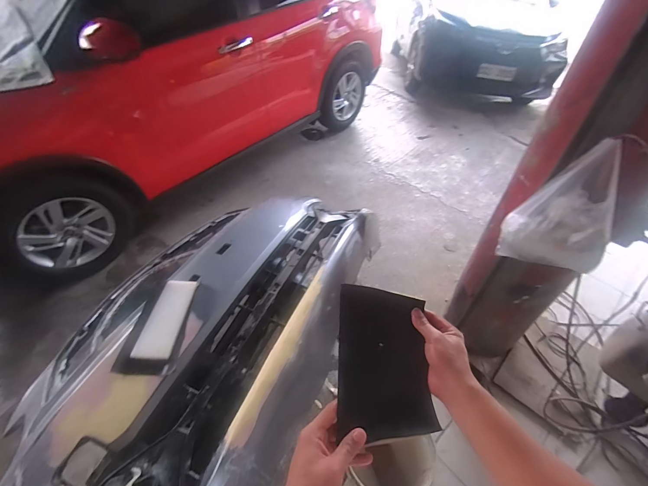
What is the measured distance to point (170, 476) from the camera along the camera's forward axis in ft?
1.709

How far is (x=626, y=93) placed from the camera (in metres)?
0.733

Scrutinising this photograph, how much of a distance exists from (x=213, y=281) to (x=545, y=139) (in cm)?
107.4

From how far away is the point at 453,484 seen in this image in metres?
1.241

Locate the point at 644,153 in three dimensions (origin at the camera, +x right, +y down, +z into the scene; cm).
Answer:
(80.8, -22.6, 77.3)

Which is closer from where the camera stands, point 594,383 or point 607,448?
point 607,448

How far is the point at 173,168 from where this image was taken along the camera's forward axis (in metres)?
2.264

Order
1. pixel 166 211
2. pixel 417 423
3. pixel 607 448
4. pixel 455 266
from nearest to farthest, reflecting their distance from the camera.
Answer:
pixel 417 423 < pixel 607 448 < pixel 455 266 < pixel 166 211

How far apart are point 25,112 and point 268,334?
182.2 centimetres

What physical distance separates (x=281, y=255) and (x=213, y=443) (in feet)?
1.630

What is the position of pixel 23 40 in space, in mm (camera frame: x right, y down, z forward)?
(-1604, -1082, 1637)

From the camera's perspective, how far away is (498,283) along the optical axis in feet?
4.100

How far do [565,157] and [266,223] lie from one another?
90.9 centimetres

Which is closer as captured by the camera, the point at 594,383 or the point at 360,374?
the point at 360,374

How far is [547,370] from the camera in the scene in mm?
1531

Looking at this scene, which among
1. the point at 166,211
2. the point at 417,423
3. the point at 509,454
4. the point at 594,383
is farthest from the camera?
the point at 166,211

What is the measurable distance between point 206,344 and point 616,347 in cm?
176.8

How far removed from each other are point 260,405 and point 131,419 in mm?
246

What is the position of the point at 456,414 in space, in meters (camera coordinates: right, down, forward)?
(0.180, 0.233, 0.417)

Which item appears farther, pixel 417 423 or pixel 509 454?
pixel 417 423

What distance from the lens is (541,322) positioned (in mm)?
1762

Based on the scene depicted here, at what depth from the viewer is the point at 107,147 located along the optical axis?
1.841 m

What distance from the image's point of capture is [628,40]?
0.676 meters
